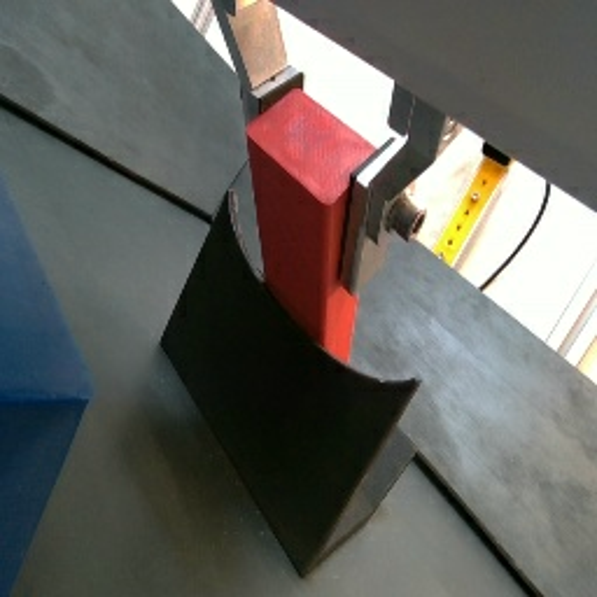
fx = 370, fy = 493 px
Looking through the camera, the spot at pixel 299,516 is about 14.8 centimeters away.
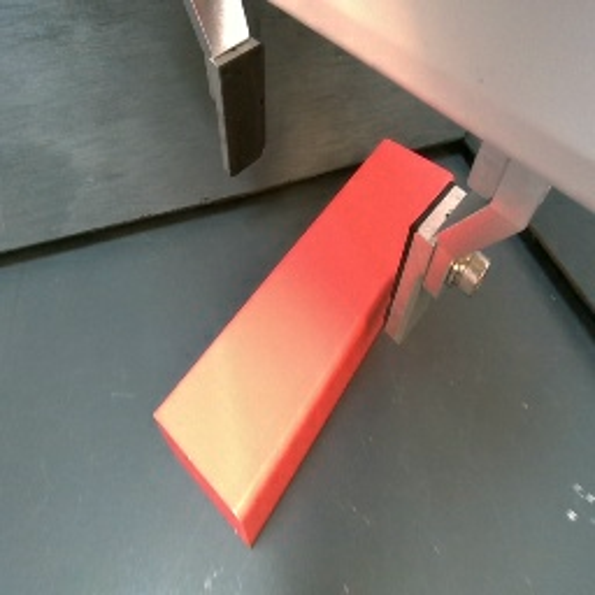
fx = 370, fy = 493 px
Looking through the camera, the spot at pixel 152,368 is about 15.4 centimeters away.
